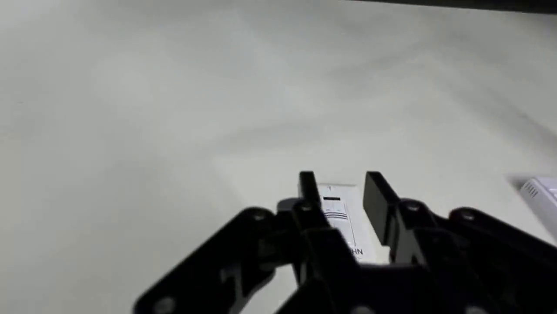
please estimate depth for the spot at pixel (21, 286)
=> Roughly 307 mm from the viewpoint.
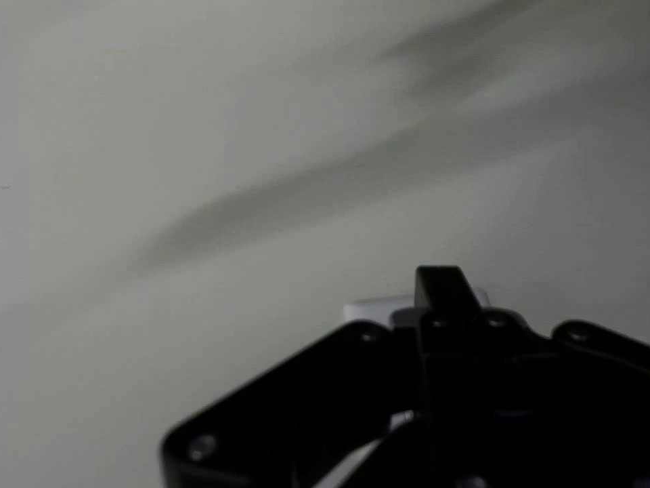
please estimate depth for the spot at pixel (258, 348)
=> Roughly 267 mm from the viewpoint.
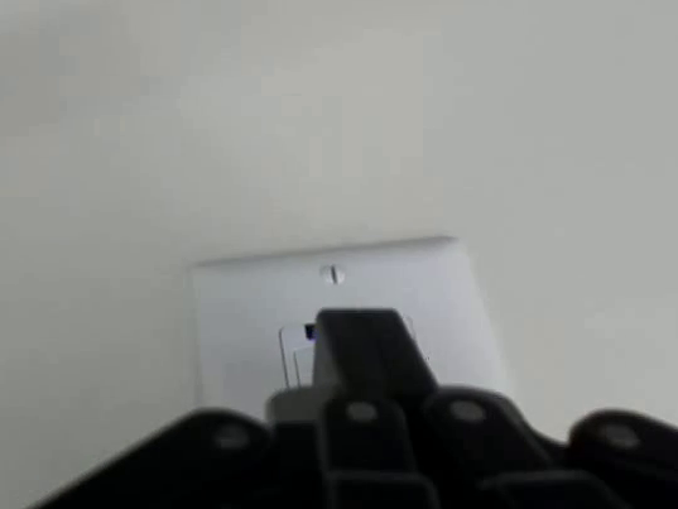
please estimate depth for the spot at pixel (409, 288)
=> Roughly 251 mm from the viewpoint.
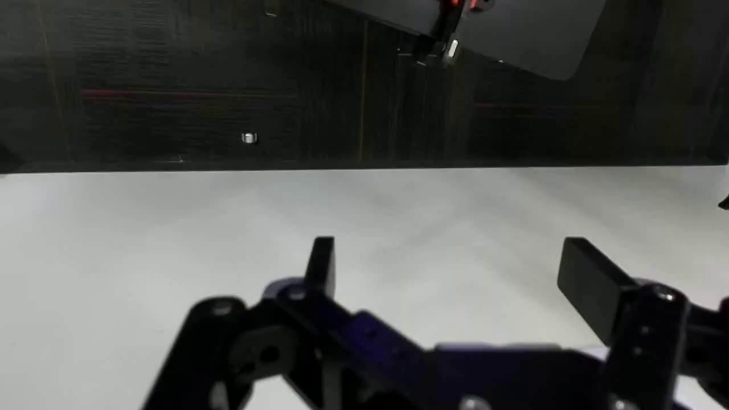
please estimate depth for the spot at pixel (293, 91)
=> Roughly 1096 mm from the viewpoint.
